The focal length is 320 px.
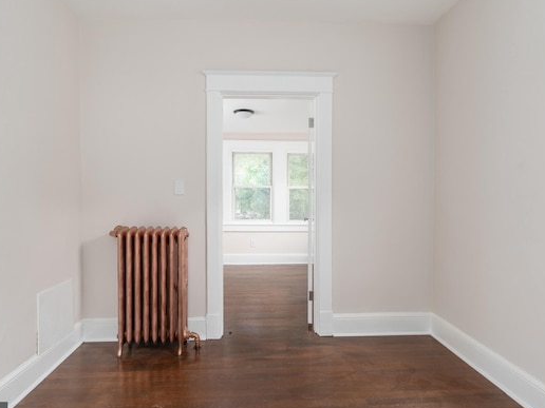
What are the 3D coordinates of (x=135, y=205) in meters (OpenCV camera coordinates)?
(-1.10, 0.01, 2.59)

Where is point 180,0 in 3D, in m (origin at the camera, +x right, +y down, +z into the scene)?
(-0.67, -1.47, 2.30)

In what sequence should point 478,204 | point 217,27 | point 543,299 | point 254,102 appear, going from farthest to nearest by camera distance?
point 254,102
point 217,27
point 478,204
point 543,299

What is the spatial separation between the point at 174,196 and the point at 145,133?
1.83ft

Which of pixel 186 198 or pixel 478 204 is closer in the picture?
pixel 478 204

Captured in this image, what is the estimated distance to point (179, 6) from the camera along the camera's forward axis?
2.38m

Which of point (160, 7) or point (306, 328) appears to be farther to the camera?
point (306, 328)

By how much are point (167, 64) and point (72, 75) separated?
706 mm

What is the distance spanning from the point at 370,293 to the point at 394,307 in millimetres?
238

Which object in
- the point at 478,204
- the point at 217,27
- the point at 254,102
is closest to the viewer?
the point at 478,204

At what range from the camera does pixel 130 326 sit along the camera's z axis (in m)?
2.34

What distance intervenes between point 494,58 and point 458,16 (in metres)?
0.57

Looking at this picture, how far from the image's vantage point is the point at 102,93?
8.35ft

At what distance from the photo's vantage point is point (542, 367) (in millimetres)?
1723

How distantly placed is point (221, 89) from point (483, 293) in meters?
2.40

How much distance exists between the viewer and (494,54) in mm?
2014

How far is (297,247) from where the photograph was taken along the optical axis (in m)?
5.95

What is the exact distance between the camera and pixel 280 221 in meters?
6.01

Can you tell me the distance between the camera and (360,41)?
8.63ft

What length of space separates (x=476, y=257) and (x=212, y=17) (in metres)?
2.65

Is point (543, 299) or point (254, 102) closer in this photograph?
point (543, 299)

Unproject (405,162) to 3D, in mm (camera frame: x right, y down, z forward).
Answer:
(1107, -345, 2680)

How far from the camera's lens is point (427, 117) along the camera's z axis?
268 centimetres
